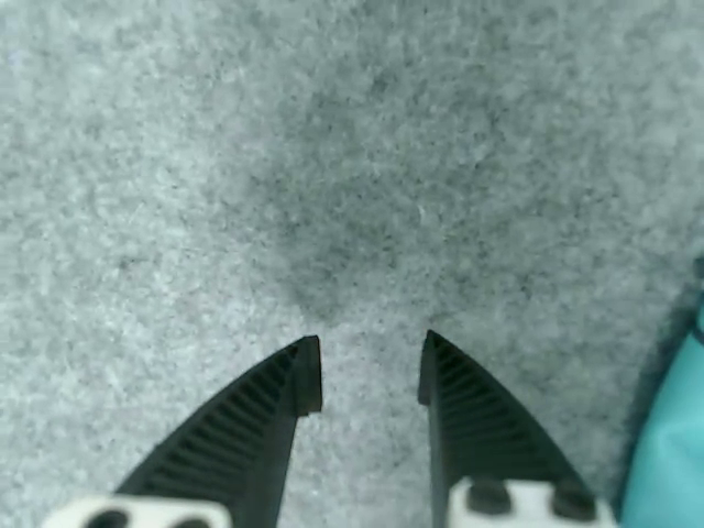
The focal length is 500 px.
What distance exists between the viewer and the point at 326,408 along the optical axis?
143mm

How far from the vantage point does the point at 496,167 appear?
124mm

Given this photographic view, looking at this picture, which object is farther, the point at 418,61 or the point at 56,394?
the point at 56,394

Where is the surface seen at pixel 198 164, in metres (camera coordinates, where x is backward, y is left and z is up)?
(-0.124, 0.038, 0.025)

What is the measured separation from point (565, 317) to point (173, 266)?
0.347ft

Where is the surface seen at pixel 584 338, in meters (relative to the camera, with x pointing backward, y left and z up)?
(-0.136, -0.064, -0.020)

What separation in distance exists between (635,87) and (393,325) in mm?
83

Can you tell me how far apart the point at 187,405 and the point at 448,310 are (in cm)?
7.8

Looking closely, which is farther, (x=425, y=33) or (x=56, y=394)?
(x=56, y=394)

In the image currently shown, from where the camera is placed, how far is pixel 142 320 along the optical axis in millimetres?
135

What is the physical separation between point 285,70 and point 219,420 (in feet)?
0.261

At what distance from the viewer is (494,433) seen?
9.2 cm

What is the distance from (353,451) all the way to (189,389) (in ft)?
0.166

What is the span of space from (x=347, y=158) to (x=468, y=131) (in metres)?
0.030

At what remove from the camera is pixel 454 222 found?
0.419ft

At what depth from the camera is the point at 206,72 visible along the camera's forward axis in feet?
0.387

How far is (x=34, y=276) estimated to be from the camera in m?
0.132

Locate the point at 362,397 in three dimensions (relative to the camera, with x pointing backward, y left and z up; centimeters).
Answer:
(-14.1, -0.3, -3.8)

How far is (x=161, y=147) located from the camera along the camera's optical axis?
12.3 cm

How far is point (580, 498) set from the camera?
0.076 metres
